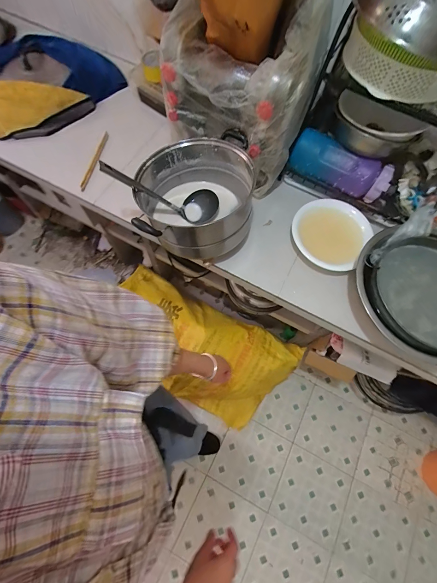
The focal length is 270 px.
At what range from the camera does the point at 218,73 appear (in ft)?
1.912

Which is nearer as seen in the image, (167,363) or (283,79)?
(167,363)

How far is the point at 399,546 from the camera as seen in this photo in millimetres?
1131

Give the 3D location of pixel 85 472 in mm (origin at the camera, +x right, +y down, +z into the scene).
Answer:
(-94, 128, 190)

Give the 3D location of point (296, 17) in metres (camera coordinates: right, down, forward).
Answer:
(0.160, -0.560, 0.550)

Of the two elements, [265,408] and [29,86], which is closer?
[29,86]

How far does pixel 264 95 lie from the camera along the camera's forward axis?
1.803 ft

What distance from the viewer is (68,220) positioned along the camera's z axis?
1374mm

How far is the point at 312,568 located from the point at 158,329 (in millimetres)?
1379

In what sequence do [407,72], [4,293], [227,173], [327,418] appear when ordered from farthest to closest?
1. [327,418]
2. [227,173]
3. [407,72]
4. [4,293]

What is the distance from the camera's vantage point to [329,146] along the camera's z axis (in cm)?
72.1

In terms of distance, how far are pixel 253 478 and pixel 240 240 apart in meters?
1.091

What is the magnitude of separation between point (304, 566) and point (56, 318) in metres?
1.504

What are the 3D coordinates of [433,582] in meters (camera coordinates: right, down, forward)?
(0.889, 1.206, 1.115)

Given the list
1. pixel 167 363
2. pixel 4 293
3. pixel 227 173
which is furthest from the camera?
pixel 227 173

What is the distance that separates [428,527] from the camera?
1164 millimetres

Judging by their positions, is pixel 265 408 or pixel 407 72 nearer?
pixel 407 72

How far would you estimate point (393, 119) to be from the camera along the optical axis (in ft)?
2.376

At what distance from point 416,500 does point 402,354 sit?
1.036m

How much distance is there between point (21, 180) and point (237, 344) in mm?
1001

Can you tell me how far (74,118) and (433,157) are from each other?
43.82 inches

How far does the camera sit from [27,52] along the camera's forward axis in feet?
2.870

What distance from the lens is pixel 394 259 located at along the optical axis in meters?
0.705
